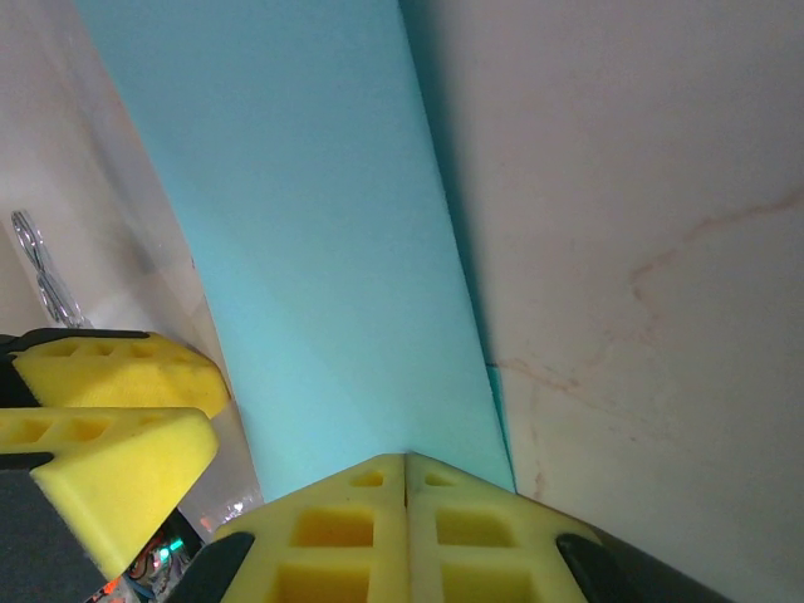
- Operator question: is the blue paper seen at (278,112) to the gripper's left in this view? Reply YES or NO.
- YES
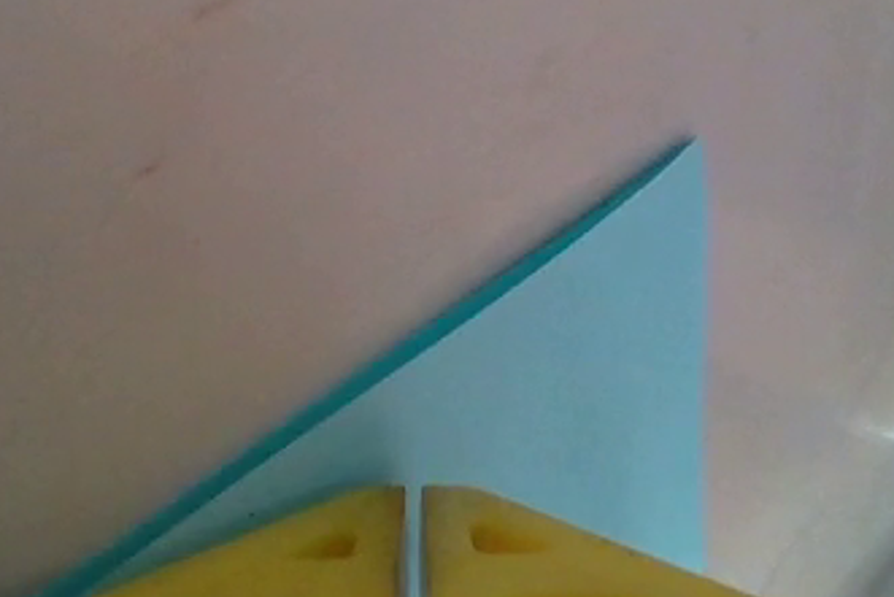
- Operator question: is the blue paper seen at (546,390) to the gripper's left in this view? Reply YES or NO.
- NO
